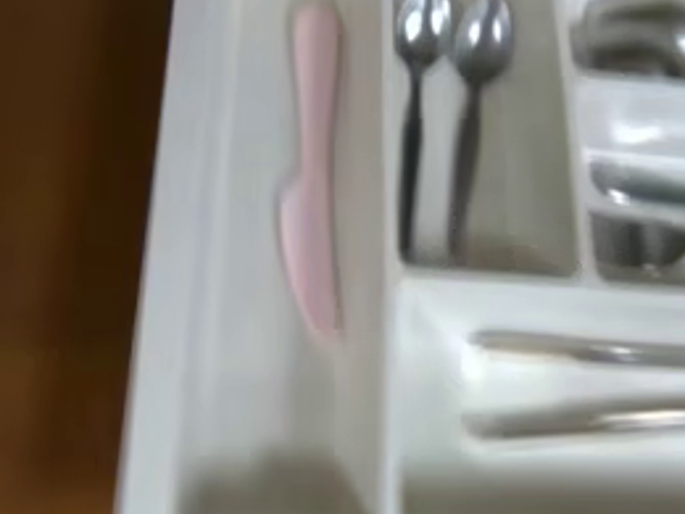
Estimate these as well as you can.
What's the depth to the point at (104, 504)?
(A) 67 cm
(B) 17 cm
(C) 134 cm
(D) 33 cm

(D) 33 cm

Camera-to-point at (130, 17) range?
(A) 42 cm
(B) 21 cm

(A) 42 cm

I'd like the distance from the camera to the point at (580, 32).
(A) 45 cm
(B) 95 cm
(C) 424 cm
(D) 201 cm

(A) 45 cm

